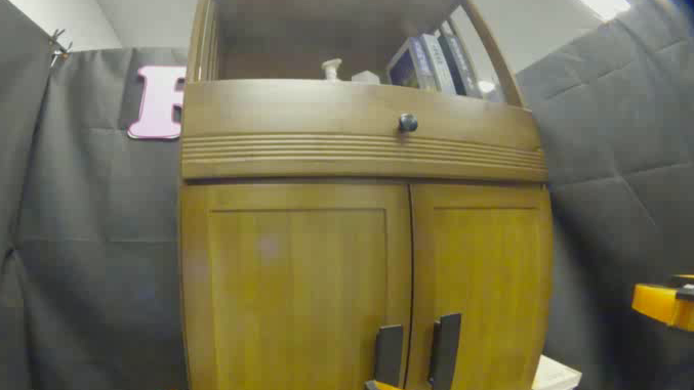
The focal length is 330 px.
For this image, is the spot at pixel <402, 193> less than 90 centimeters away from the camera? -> Yes
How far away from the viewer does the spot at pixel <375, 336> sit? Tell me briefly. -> About 40.3 centimeters.
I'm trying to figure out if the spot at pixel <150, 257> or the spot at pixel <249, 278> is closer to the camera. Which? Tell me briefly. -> The spot at pixel <249, 278> is closer.
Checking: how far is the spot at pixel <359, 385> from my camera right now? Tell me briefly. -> Approximately 38.7 centimeters.
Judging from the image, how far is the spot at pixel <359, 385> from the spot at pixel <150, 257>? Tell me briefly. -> Roughly 70.8 centimeters.
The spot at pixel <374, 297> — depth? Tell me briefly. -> The depth is 41.1 centimeters.
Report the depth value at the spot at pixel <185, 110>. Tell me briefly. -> The depth is 38.9 centimeters.
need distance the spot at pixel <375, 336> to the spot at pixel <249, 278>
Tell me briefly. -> 19.2 centimeters or so.
